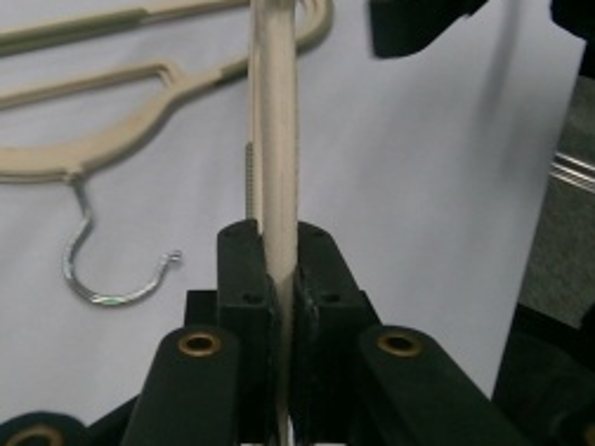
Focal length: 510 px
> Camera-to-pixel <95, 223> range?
24.5cm
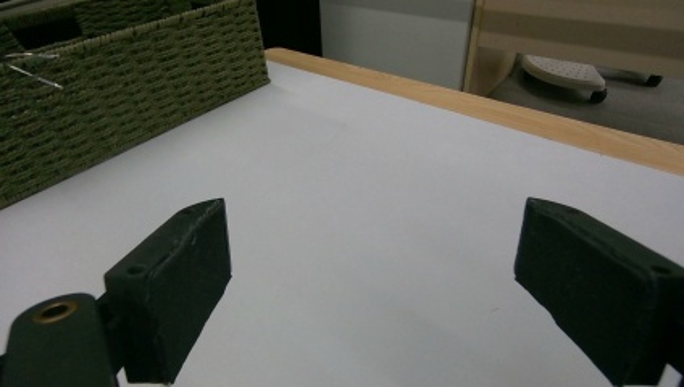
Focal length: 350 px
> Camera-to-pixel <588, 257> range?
7.5cm
